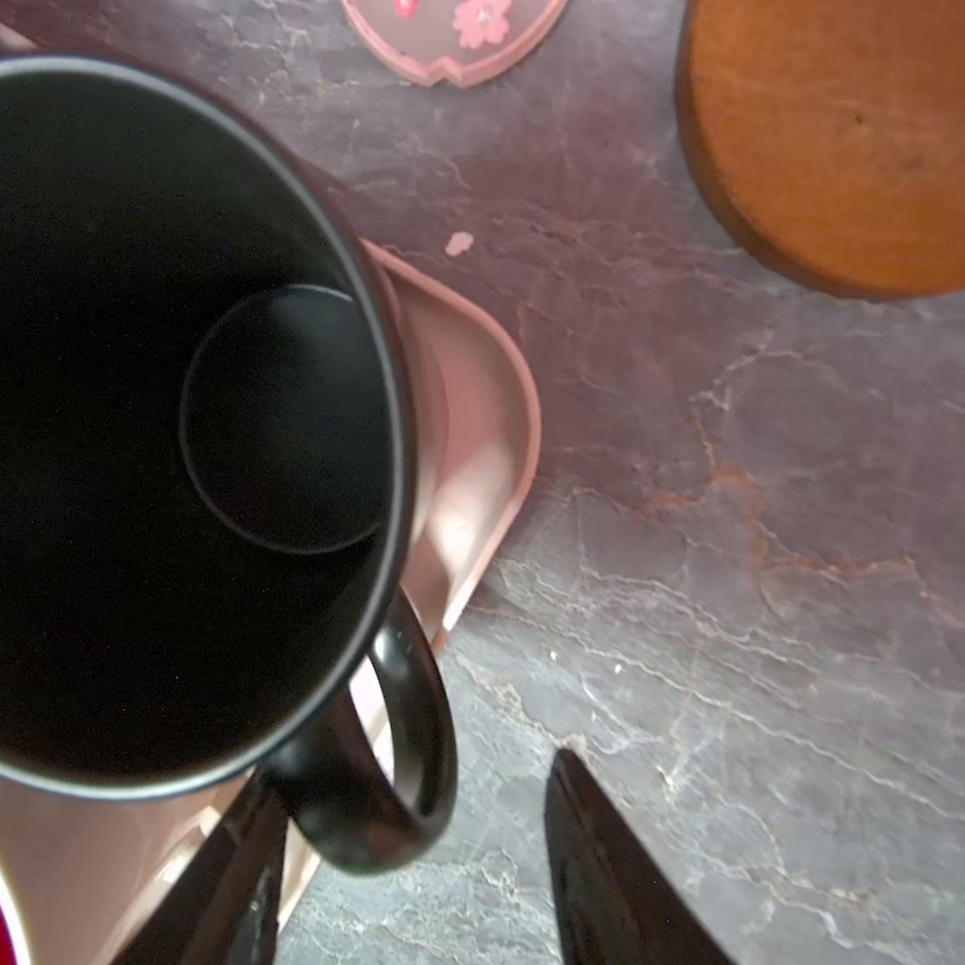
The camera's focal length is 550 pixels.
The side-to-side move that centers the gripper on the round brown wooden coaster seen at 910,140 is 11 centimetres right.
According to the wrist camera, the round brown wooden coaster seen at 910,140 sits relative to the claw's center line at 10 centimetres up.
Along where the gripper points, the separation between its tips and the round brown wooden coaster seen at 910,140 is 8 centimetres.
